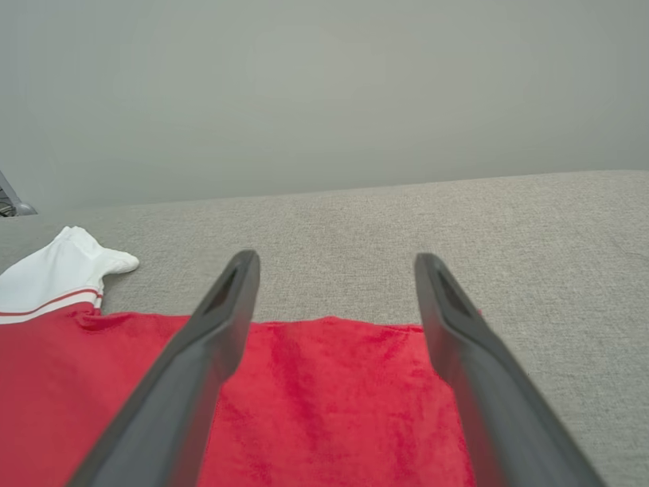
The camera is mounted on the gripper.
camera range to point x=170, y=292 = 30 centimeters.
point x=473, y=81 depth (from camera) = 50 centimeters.
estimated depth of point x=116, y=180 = 72 centimeters.
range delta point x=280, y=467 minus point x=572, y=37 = -26 centimeters.
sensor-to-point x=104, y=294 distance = 31 centimeters.
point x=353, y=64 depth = 51 centimeters.
